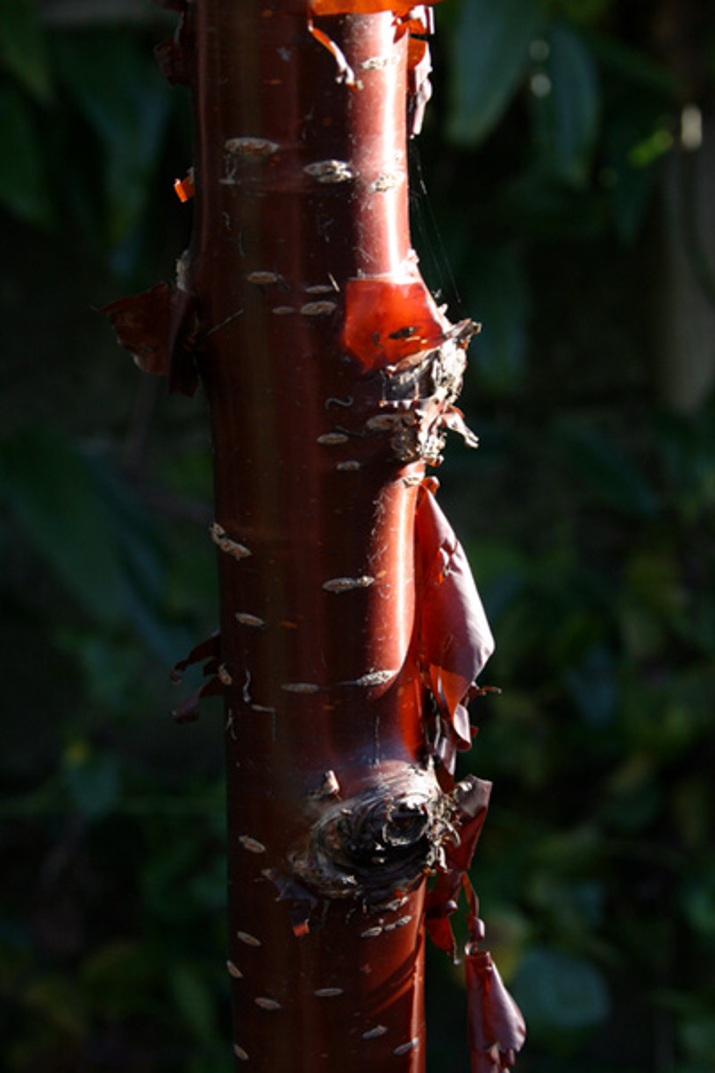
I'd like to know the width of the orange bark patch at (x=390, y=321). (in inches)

1.4

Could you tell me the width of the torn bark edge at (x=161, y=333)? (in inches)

1.1

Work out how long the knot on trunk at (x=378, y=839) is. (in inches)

2.4

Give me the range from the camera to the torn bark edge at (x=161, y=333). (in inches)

28.2

